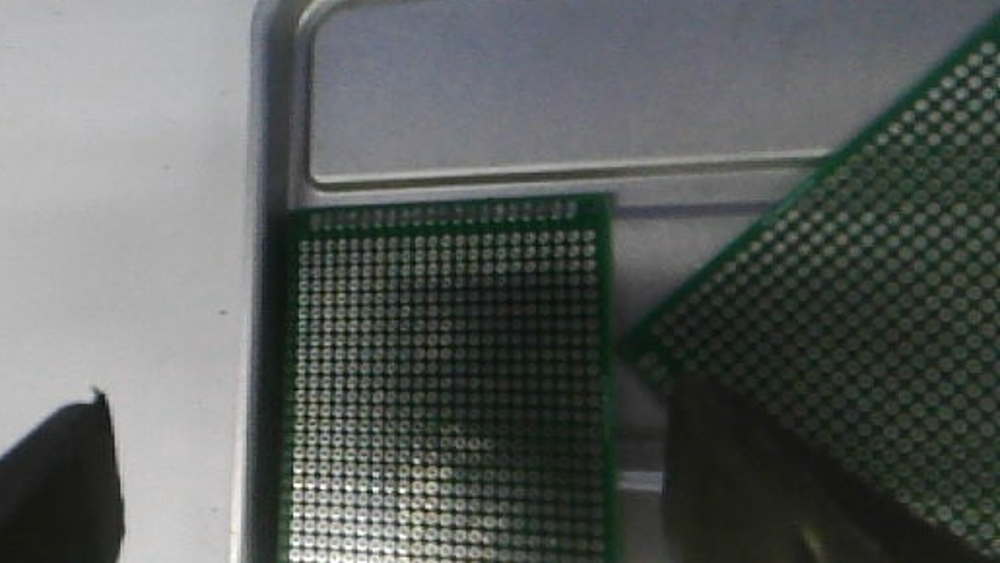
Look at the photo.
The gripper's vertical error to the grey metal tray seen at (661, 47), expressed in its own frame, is 3.7 centimeters up.
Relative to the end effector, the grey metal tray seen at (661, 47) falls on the right.
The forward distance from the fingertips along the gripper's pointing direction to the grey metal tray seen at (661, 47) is 7.1 centimeters.
